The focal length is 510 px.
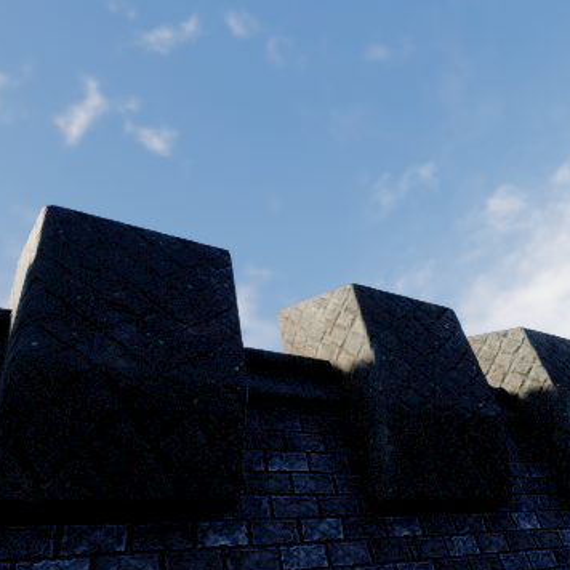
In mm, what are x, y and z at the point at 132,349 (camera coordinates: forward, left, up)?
(3047, 883, -373)

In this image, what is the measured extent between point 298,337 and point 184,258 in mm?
1854

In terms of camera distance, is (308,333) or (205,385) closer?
(205,385)

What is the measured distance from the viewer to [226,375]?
10.8 ft

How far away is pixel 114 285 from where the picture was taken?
3256mm

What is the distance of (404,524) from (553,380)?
2571mm

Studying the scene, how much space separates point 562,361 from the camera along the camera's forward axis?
19.1 ft

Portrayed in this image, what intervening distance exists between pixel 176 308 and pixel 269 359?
116cm

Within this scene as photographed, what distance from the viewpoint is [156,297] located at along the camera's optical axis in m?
3.37

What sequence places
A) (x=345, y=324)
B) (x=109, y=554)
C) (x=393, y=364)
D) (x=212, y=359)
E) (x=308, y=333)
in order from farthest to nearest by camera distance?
(x=308, y=333)
(x=345, y=324)
(x=393, y=364)
(x=212, y=359)
(x=109, y=554)

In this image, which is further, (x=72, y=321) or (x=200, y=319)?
(x=200, y=319)

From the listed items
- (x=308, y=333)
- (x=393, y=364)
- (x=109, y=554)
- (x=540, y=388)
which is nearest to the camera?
(x=109, y=554)

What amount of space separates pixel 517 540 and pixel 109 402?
3.69 m

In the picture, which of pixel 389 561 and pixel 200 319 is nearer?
pixel 200 319

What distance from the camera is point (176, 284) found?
11.6 feet

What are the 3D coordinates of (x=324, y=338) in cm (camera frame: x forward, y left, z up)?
(481, -37, -49)

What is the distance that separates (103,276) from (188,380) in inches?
33.3

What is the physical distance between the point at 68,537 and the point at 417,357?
113 inches

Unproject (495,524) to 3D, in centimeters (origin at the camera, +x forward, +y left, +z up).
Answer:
(447, -179, -202)

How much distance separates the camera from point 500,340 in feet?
19.9

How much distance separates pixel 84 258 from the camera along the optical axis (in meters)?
3.26

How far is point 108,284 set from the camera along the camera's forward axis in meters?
3.24

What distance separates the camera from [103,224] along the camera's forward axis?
351 centimetres
